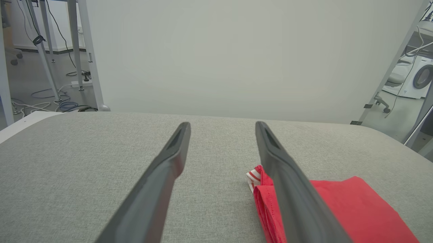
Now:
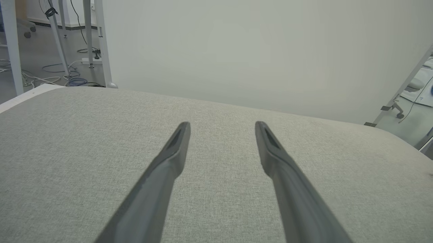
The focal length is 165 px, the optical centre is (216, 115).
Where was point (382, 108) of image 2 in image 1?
[365, 106]
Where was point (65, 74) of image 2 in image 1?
[55, 99]
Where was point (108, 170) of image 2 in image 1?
[108, 192]
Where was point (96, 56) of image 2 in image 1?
[86, 79]
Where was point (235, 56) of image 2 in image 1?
[221, 70]
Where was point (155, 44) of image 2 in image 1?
[144, 65]
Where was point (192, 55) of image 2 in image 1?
[180, 72]
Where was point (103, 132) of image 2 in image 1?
[100, 156]
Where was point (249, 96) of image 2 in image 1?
[238, 106]
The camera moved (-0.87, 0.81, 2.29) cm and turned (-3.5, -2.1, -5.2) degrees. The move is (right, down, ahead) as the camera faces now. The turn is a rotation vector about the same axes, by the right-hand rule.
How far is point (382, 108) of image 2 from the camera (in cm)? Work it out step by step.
In image 1: (365, 106)
Lens distortion: too large to triangulate
Depth ≈ 69.7 cm
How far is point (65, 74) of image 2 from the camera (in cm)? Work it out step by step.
In image 1: (55, 99)
Lens distortion: too large to triangulate
Depth ≈ 119.8 cm
